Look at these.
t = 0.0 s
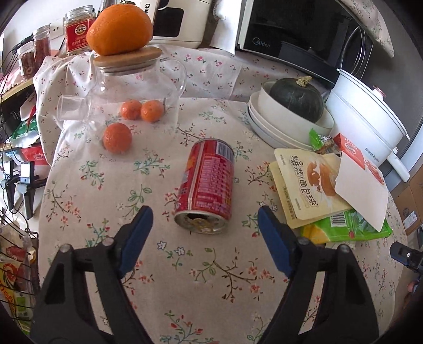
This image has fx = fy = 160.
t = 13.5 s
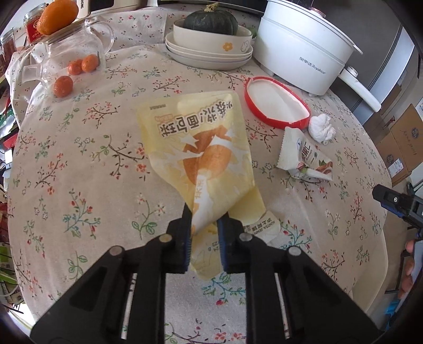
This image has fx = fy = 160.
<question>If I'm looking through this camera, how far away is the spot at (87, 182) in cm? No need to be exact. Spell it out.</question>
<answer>Thirteen centimetres.</answer>
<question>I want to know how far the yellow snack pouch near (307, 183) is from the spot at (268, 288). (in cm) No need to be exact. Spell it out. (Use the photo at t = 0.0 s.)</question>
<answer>Twelve centimetres.</answer>
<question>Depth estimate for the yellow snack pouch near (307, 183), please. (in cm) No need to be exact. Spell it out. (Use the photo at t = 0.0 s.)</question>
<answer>Sixteen centimetres.</answer>
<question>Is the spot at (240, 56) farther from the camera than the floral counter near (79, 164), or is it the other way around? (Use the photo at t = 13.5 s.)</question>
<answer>The spot at (240, 56).</answer>
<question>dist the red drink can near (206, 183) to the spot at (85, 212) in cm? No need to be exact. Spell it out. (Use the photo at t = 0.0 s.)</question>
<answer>Fourteen centimetres.</answer>
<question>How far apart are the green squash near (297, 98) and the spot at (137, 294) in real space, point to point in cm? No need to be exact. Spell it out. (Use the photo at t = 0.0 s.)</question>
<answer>Thirty-one centimetres.</answer>
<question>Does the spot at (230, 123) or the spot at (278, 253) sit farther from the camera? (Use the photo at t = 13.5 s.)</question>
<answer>The spot at (230, 123).</answer>
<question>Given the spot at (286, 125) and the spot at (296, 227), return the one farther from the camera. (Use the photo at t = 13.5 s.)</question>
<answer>The spot at (286, 125).</answer>
